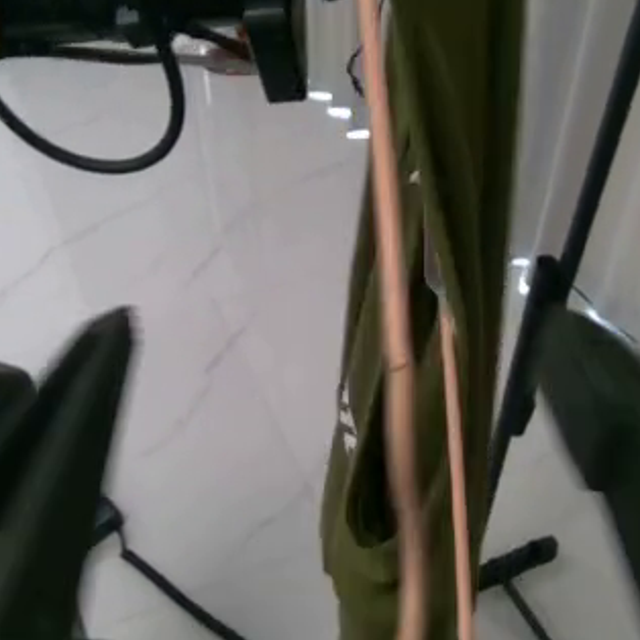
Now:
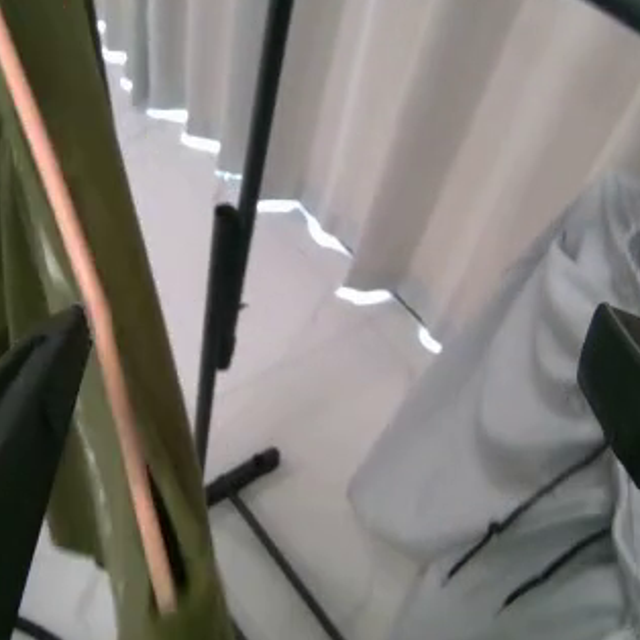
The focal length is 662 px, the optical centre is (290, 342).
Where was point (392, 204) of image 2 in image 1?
out of view
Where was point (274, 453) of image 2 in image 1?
[551, 542]
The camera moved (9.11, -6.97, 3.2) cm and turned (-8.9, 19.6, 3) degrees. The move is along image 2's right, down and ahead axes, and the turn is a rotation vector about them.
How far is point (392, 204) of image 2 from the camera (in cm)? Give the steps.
In image 1: out of view, so can't triangulate
Depth ≈ 149.7 cm
